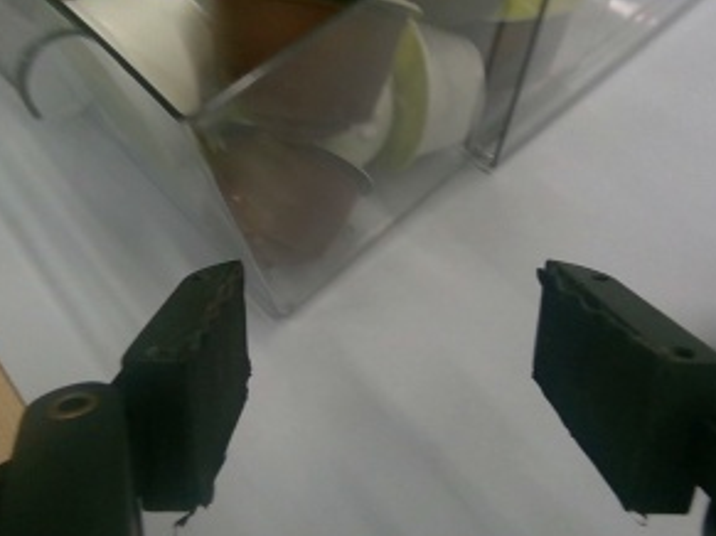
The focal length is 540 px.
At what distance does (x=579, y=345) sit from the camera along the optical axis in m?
0.09

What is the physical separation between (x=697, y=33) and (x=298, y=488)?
0.850ft

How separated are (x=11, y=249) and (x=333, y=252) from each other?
12.1 centimetres

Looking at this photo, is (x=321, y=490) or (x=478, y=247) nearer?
(x=321, y=490)

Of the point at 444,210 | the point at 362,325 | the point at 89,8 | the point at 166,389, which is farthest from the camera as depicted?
the point at 444,210

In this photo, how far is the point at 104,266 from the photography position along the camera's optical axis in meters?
0.19

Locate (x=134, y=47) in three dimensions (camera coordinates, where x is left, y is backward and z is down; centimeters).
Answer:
(5.4, -12.6, -5.3)

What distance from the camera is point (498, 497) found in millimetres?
151

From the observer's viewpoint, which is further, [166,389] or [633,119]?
[633,119]

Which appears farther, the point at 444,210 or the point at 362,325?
the point at 444,210

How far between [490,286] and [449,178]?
48 millimetres

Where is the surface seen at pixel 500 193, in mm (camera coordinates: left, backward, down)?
(-54, -202, -28)

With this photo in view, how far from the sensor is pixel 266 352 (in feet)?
0.57

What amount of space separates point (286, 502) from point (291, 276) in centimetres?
6.7

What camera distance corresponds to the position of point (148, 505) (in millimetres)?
71

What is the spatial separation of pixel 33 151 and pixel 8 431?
11.3 centimetres

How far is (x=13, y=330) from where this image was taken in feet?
0.58

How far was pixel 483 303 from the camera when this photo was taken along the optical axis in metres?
0.18

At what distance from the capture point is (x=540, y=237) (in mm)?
193

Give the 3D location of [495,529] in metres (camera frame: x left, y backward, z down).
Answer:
(-0.038, -0.147, 0.072)

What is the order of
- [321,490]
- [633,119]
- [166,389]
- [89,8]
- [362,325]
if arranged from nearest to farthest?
[166,389] < [89,8] < [321,490] < [362,325] < [633,119]

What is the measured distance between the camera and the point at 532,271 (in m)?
0.19

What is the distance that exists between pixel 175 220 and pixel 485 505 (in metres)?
0.14
